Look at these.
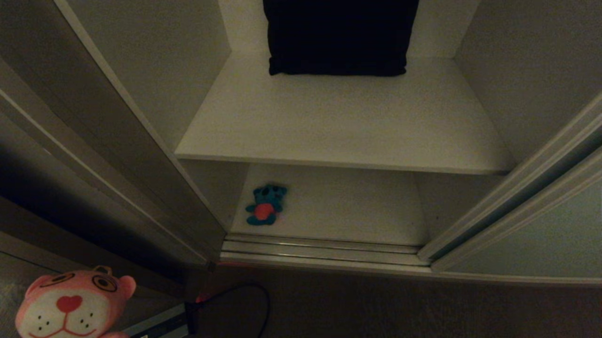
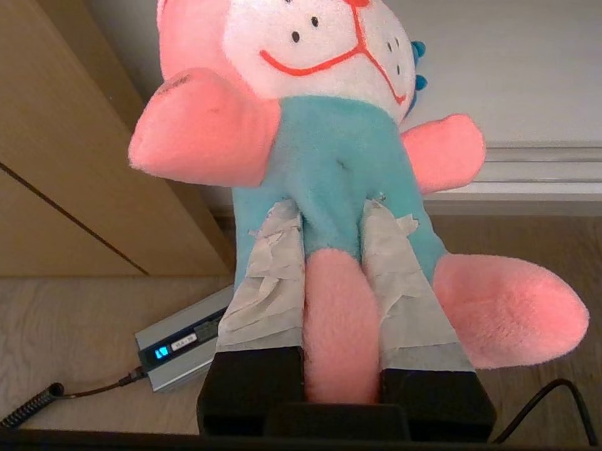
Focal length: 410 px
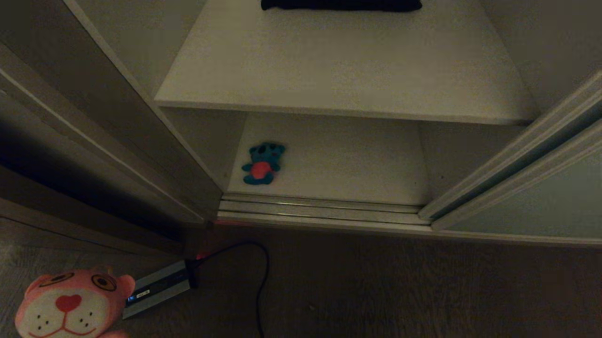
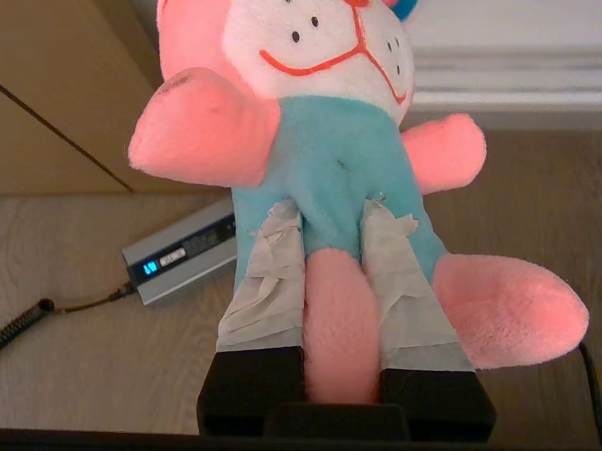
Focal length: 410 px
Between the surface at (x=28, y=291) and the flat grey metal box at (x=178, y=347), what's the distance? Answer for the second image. 364 millimeters
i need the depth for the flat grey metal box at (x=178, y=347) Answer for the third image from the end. 670 millimeters
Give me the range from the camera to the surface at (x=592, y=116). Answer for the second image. 775 millimeters
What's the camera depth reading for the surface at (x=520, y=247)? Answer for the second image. 764 millimeters
